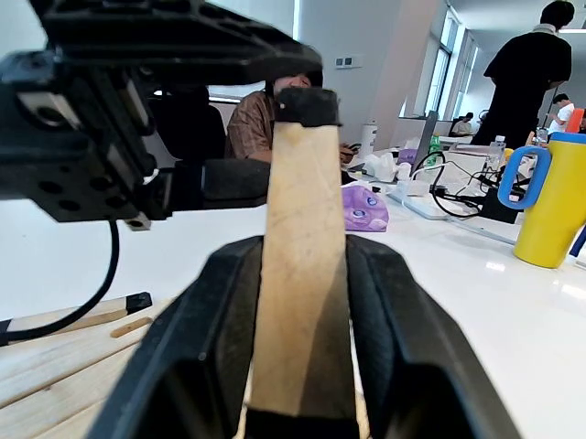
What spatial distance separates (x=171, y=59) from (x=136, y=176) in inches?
2.35

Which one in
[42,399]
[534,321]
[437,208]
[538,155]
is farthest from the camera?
[437,208]

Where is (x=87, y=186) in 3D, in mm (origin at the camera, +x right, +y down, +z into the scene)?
(-80, -18, 106)

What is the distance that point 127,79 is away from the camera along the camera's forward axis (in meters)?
0.112

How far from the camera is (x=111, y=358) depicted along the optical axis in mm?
229

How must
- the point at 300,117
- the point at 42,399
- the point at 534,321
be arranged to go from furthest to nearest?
the point at 534,321 > the point at 42,399 > the point at 300,117

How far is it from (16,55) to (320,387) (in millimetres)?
143

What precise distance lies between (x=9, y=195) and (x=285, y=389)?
122 millimetres

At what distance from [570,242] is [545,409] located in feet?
1.125

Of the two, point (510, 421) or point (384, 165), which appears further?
point (384, 165)

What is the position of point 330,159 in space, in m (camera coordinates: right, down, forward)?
(0.013, -0.029, 0.108)

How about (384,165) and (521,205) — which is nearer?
(521,205)

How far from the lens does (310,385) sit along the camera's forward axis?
74mm

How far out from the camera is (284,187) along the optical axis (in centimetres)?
10.2

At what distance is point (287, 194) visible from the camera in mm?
101

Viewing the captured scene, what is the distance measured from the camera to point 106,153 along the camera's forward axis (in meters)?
0.103

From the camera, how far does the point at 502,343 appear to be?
28.1 centimetres

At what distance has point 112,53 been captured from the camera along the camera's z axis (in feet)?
0.287

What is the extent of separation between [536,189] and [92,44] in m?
0.558

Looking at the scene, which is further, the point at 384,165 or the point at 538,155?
the point at 384,165

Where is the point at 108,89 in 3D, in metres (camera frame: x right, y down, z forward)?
(-0.071, -0.055, 0.105)

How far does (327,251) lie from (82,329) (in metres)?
0.271

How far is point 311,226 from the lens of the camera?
0.308 feet
